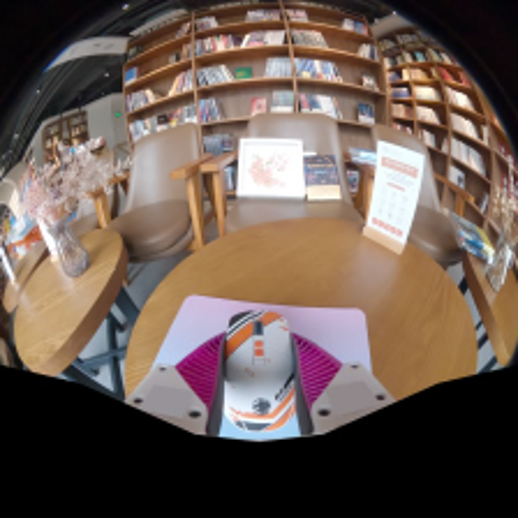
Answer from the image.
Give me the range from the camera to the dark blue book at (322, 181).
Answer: 79.3 cm
